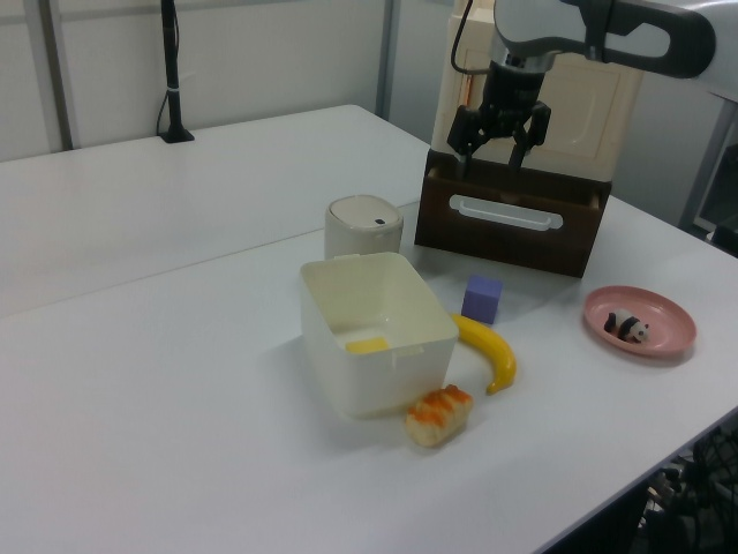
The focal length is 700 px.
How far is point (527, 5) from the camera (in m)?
0.743
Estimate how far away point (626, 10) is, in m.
0.674
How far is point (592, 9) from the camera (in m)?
0.698
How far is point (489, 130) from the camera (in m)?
0.975
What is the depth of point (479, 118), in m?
0.969
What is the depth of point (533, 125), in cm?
102.7
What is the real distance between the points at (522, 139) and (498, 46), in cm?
15.1
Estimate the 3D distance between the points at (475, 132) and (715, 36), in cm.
39.3
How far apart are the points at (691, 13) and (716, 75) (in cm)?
6.1
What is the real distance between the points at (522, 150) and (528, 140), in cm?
1.9
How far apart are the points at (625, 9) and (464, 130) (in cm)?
31.5
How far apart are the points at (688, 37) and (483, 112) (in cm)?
35.4
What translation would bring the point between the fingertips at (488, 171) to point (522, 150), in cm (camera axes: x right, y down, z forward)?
4.9, -2.9, -1.0
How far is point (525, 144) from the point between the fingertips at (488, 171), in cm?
6.5
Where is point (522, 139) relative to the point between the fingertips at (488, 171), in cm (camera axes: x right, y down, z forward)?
4.3, -4.1, -3.6
